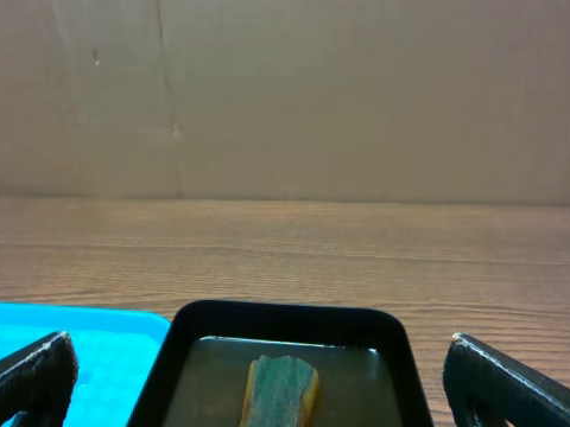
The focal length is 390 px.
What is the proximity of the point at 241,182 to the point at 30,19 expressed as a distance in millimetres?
383

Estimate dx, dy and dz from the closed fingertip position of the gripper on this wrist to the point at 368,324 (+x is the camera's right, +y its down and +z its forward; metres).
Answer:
(0.077, 0.059, 0.237)

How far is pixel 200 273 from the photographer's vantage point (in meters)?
0.448

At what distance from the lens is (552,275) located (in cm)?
46.3

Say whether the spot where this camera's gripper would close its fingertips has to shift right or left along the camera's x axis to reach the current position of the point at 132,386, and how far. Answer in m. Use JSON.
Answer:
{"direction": "left", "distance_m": 0.115}

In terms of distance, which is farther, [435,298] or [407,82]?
[407,82]

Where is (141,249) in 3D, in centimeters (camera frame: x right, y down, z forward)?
(-18.8, 4.7, 49.3)

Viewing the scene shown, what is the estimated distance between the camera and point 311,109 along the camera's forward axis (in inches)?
22.75

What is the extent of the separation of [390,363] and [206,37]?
467 mm

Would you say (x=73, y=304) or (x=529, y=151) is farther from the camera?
(x=529, y=151)

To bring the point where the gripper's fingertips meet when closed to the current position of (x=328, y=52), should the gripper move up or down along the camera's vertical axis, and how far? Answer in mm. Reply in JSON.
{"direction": "up", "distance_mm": 259}

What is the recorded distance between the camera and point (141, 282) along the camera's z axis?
0.428 m

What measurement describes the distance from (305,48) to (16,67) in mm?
432

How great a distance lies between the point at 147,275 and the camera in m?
0.441

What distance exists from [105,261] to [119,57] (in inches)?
11.68

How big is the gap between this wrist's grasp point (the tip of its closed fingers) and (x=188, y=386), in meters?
0.242

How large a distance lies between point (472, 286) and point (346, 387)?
21.2cm

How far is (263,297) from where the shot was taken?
412 mm

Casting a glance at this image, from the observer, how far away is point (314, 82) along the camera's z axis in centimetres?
55.9

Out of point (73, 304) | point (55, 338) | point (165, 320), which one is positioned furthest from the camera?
point (73, 304)

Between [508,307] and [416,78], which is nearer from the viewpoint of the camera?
[508,307]

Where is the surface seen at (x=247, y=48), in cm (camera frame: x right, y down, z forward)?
(-5.3, -23.3, 53.7)

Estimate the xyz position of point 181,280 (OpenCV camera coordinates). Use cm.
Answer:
(-12.0, 7.7, 43.5)

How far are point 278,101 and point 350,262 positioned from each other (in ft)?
0.859

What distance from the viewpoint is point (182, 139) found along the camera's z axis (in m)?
0.600

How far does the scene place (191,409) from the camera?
282 mm

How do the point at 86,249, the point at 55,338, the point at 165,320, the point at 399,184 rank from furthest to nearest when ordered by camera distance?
the point at 399,184 > the point at 86,249 > the point at 165,320 > the point at 55,338
